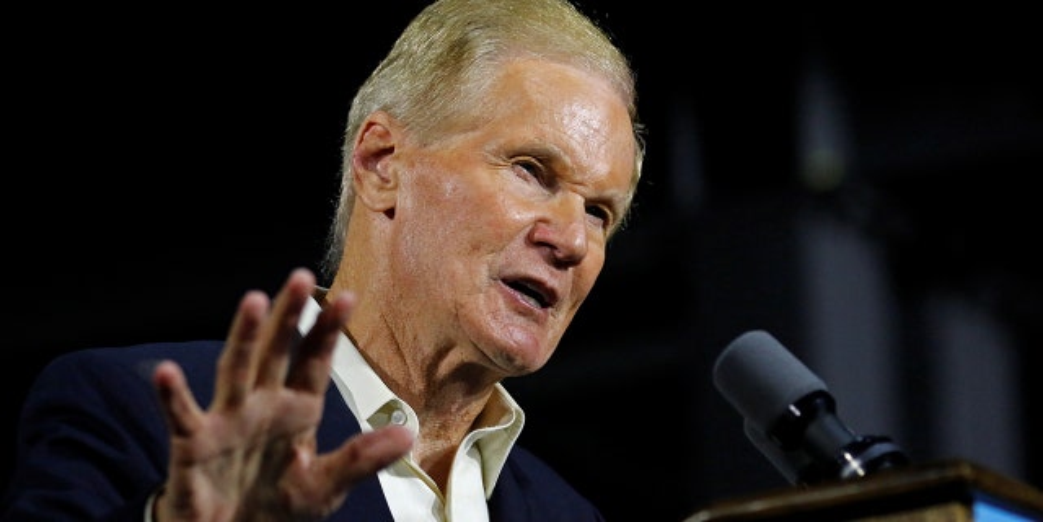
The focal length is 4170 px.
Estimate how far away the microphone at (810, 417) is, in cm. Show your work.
Edge pixels: (729, 342), (879, 472)
True span parallel to the image plane ≈ 11.4 cm
Apparent span = √((879 − 729)² + (472 − 342)²) = 198 px
Distance from the camera = focal length × true span ÷ apparent span = 4170 × 11.4 ÷ 198 = 240.1 cm
